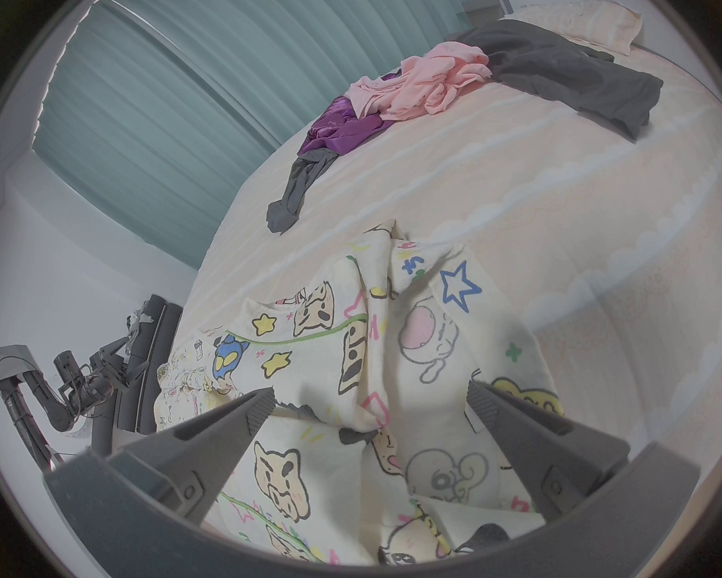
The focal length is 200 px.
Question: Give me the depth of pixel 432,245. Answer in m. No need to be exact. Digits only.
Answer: 0.12

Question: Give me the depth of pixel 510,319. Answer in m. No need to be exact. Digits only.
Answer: 0.09

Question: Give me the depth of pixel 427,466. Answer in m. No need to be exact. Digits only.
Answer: 0.08

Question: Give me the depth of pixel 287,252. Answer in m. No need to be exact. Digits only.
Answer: 0.25

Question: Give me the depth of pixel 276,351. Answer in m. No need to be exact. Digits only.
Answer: 0.14

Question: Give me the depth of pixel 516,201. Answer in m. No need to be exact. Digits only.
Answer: 0.11

